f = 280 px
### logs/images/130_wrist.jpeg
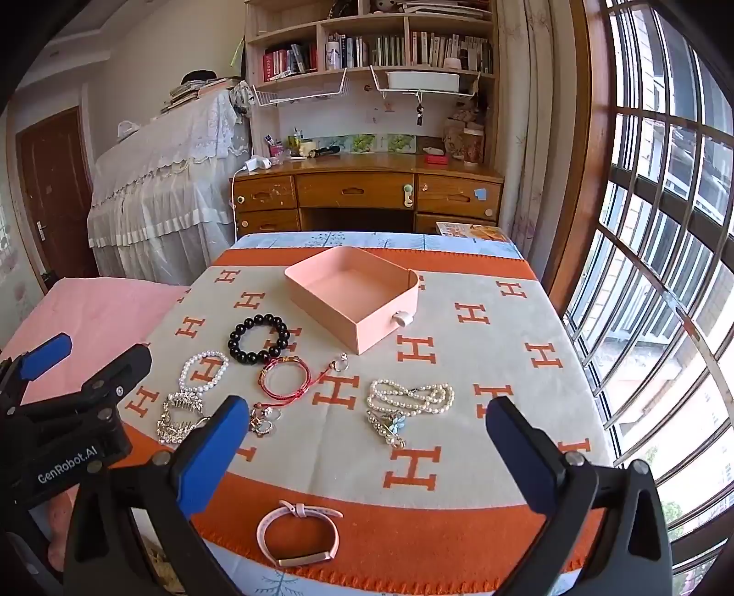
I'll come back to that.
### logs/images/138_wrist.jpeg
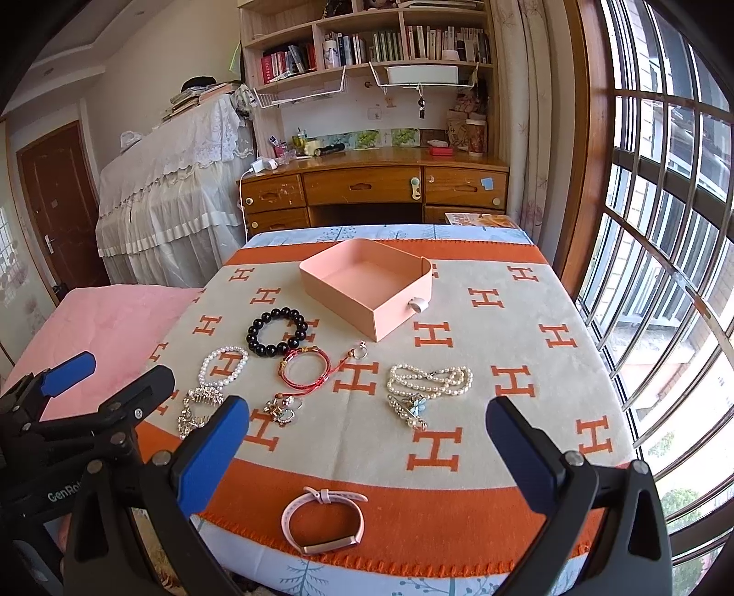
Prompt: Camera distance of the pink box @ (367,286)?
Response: 0.432 metres

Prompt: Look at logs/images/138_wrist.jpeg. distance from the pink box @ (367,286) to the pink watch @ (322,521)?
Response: 0.330 metres

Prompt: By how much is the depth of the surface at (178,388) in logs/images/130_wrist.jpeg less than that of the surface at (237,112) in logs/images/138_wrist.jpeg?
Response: 0.732 metres

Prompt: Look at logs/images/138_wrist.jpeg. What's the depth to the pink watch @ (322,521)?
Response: 0.187 metres

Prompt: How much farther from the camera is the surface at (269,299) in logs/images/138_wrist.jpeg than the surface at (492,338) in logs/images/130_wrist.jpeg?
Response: 0.091 metres

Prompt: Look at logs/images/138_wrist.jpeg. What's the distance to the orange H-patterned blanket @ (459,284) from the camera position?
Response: 0.418 metres

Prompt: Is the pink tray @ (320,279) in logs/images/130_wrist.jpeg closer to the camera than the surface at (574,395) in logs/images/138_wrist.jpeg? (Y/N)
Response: N

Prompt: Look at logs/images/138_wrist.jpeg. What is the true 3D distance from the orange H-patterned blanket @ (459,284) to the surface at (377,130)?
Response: 1.340 metres

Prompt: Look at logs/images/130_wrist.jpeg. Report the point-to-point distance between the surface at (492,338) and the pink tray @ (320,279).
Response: 0.286 metres

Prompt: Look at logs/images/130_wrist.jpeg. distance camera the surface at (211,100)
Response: 0.931 metres

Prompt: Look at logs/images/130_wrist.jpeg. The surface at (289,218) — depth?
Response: 1.172 metres

